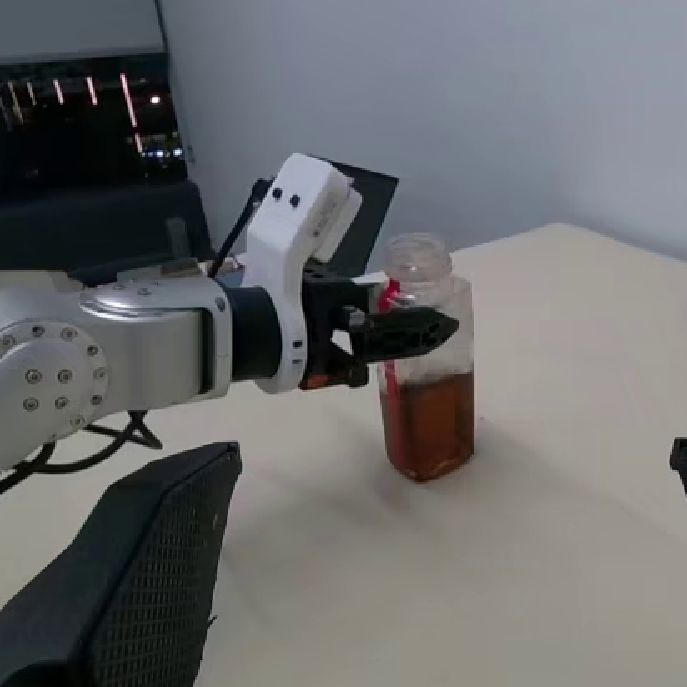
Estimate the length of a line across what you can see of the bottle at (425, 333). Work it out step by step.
True span: about 15.4 cm
Endpoints: (425, 234), (425, 481)
Span in the image = 481 - 234 = 247 px
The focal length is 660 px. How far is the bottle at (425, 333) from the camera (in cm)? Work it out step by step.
Distance = focal length * true span / span in the image = 660 * 15.4 / 247 = 41.1 cm
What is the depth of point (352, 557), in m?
0.371
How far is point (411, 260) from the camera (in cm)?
36.0
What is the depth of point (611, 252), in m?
0.761
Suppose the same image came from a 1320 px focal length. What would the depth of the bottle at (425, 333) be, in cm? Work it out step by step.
Distance = focal length * true span / span in the image = 1320 * 15.4 / 247 = 82.3 cm
